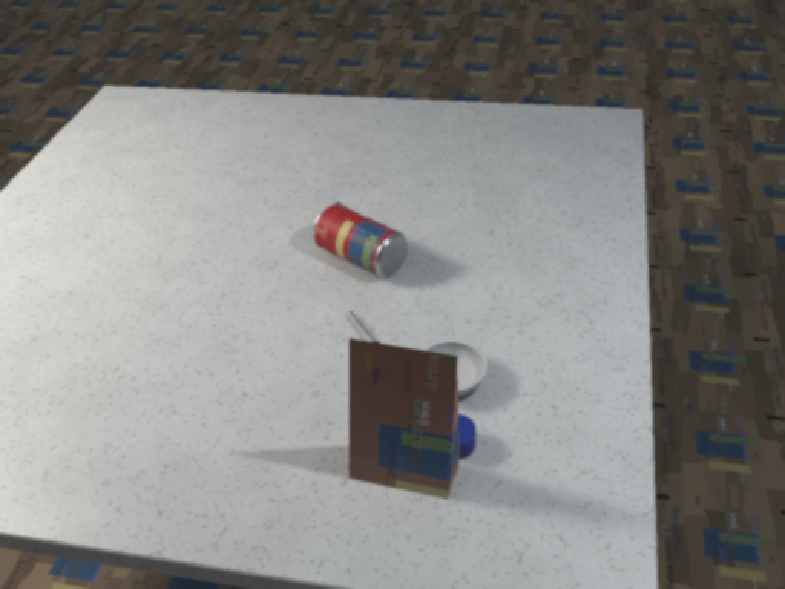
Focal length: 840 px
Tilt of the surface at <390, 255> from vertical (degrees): 1
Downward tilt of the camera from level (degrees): 40
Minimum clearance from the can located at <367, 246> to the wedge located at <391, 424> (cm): 26.9
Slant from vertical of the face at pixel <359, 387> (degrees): 16
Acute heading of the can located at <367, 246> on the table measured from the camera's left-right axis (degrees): 40
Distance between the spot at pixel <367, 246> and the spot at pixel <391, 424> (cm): 32.7
